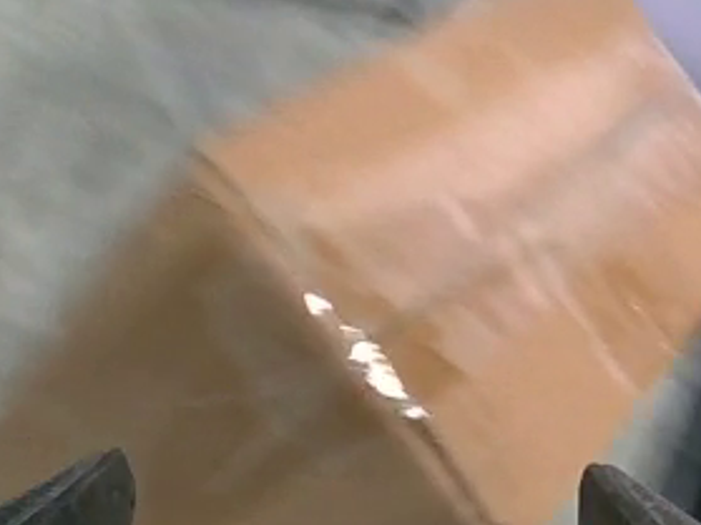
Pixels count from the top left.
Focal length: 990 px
What is the distance between the camera and the spot at pixel (687, 159)?
a: 7.5 cm b: 14.6 cm c: 54.9 cm d: 28.3 cm
=> d
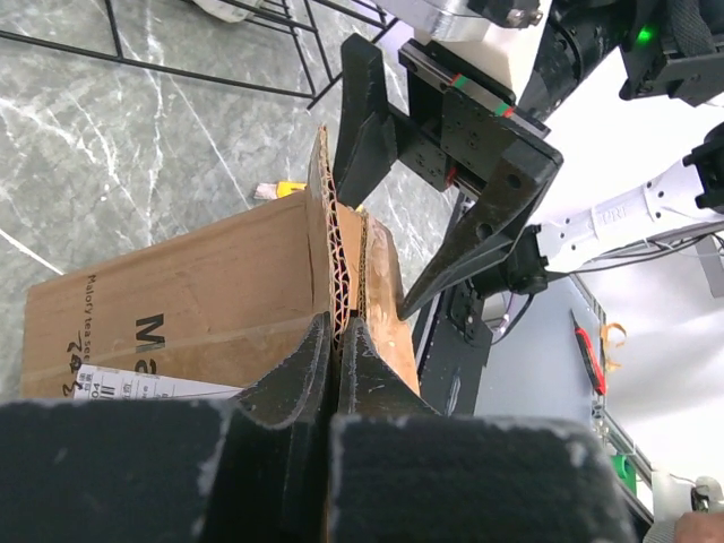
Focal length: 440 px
What is the distance between the camera and the spot at pixel (567, 83)?
a: 40.4 cm b: 130.6 cm c: 72.6 cm d: 22.4 cm
=> d
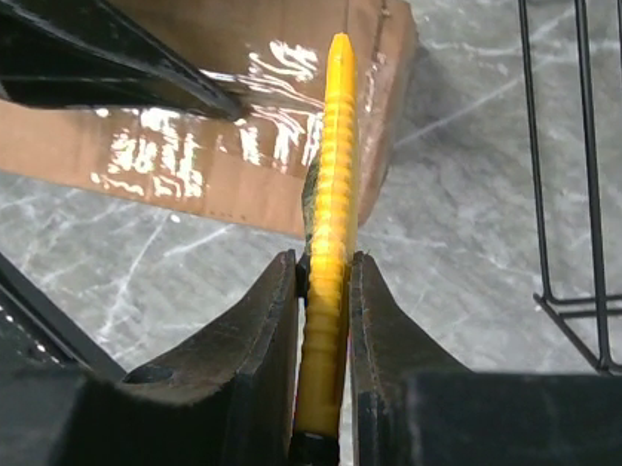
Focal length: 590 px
What is the distance between the camera and the spot at pixel (483, 63)?
a: 40.4 cm b: 18.5 cm c: 8.5 cm
=> a
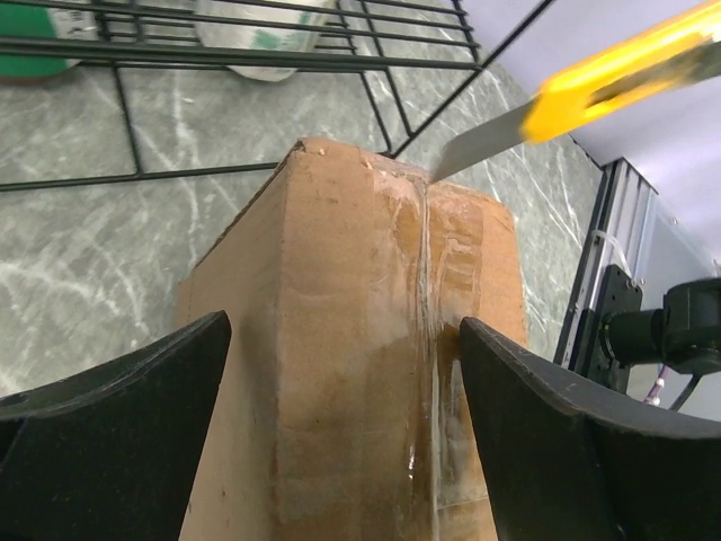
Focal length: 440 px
What is the distance between the camera and the spot at pixel (443, 427)?
a: 7.6 cm b: 24.0 cm c: 4.3 cm d: 13.5 cm
=> d
